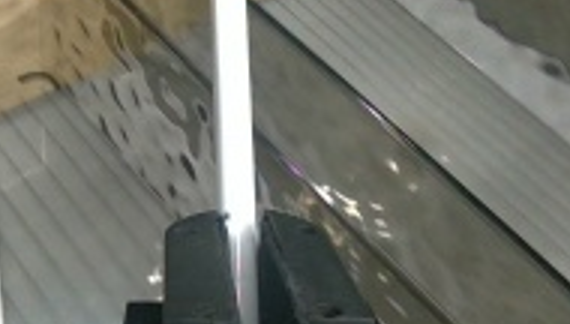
Let me know the depth of the white chopstick at pixel (232, 91). (in meters) Roughly is fine. 0.12 metres
need distance the spot at (280, 286) to the white chopstick at pixel (232, 91)
(in meters) Roughly is fine. 0.05 metres
What's the depth of the spot at (304, 142) in this frame? (in meters) Roughly is fine. 0.23 metres
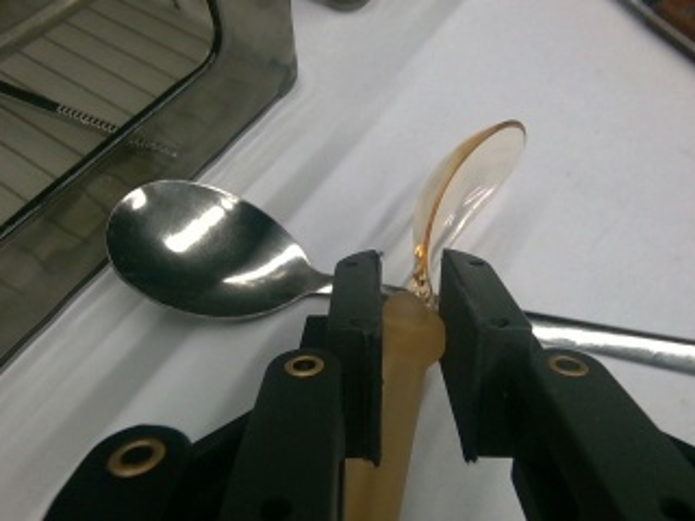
Let me know the depth of the spot at (680, 346). (in meters) Roughly is fine. 0.12 metres
need distance the spot at (446, 472) to the steel spoon at pixel (198, 248)
(in meters) Roughly is fine. 0.07 metres
What's the depth of the steel spoon at pixel (198, 248) in this frame? (in meters) Roughly is fine. 0.10 metres
